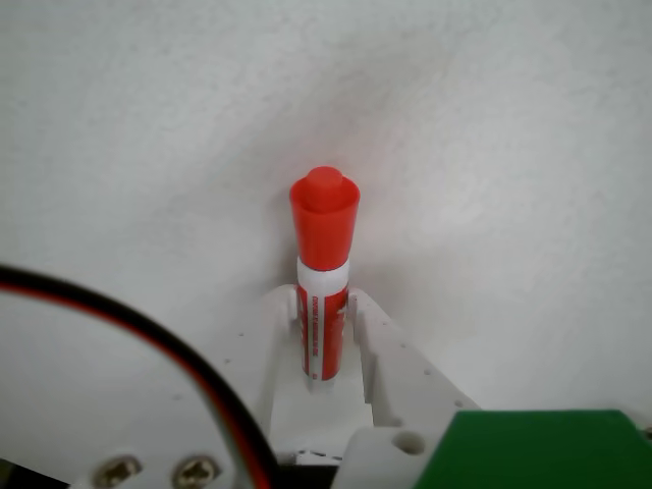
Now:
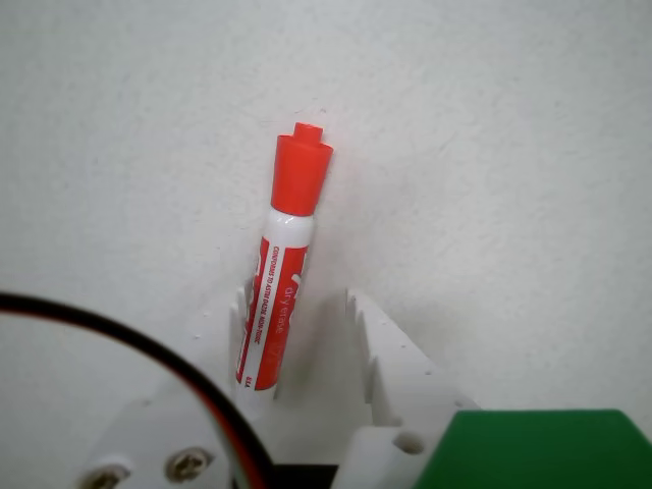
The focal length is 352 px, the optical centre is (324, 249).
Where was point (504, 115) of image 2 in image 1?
out of view
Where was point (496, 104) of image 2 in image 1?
out of view
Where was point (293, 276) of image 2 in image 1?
moved
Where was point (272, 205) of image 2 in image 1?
moved
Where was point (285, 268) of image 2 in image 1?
moved
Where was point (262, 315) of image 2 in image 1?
moved
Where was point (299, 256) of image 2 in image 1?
moved
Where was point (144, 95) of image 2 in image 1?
out of view
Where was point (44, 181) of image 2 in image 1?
out of view
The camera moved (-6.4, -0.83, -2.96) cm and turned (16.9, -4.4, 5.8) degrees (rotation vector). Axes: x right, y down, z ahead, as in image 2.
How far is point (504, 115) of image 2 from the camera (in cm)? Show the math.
Same point in image 1: out of view, so can't triangulate
Depth by eye ≈ 11.2 cm
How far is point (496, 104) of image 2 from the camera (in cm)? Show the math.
Same point in image 1: out of view, so can't triangulate
Depth by eye ≈ 11.1 cm
